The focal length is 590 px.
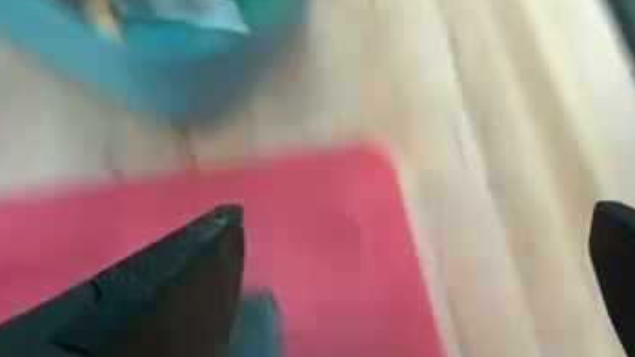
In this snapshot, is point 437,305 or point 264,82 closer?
point 437,305

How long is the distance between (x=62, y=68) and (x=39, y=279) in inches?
4.69

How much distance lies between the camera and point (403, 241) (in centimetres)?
33.5

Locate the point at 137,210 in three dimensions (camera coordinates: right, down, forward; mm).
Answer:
(-92, 16, 316)

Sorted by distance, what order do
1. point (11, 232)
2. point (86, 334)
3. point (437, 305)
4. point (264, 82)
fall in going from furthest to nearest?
point (264, 82), point (437, 305), point (11, 232), point (86, 334)

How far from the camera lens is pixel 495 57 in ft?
1.319

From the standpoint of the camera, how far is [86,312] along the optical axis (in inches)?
2.74

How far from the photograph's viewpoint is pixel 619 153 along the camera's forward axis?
1.260ft

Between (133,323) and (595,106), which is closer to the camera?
(133,323)

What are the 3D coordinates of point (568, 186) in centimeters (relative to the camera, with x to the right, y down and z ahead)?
(16.3, 0.5, 37.2)

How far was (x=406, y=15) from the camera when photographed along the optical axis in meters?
0.408

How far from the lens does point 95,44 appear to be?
0.259m

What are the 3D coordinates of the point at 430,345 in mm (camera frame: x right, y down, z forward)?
(62, 91, 328)

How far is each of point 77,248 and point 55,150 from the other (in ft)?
0.199

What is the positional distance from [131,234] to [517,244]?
0.729ft

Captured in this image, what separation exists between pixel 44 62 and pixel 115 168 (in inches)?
3.21

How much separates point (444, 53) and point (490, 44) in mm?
36

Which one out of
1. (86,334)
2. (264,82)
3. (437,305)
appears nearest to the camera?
(86,334)

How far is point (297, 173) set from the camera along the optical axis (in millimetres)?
319

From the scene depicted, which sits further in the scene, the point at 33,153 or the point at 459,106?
the point at 459,106

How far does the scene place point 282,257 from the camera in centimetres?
33.6

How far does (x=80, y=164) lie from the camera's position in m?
0.344

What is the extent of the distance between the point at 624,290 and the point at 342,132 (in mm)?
283
